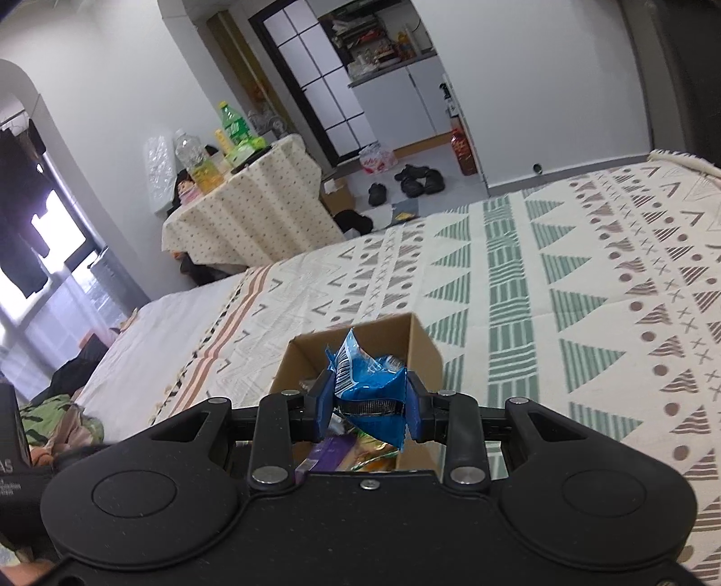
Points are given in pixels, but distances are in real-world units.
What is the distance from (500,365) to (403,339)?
111 millimetres

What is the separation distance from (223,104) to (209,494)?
1222mm

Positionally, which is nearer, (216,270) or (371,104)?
(216,270)

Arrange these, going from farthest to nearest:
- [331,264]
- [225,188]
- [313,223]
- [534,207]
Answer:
[313,223], [225,188], [331,264], [534,207]

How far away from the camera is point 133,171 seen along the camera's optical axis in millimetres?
1398

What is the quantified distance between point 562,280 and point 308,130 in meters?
3.284

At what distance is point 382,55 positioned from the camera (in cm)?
224.3

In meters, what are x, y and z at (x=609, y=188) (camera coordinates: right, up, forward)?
(0.415, 0.188, 0.452)

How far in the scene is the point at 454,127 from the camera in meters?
1.685

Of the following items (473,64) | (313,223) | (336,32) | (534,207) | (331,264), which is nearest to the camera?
(534,207)

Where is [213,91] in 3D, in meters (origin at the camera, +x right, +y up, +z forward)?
(-0.859, 1.130, 1.455)

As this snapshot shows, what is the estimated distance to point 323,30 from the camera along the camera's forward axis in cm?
234.1

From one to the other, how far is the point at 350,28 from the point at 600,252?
2978mm

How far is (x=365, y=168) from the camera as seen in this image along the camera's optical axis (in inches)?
100.33

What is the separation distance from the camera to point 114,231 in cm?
135.0

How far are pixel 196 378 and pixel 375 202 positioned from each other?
1669mm

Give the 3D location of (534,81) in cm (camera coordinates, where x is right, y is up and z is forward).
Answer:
(70.9, 92.2, 110.0)

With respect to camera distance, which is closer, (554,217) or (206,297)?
(554,217)

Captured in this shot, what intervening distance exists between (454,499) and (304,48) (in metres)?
3.489

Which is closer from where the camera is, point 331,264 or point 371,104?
point 331,264

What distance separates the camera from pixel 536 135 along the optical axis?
126.8 cm

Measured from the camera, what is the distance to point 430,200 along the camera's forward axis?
1.778 meters

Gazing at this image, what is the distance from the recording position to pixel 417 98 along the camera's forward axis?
2.260 meters
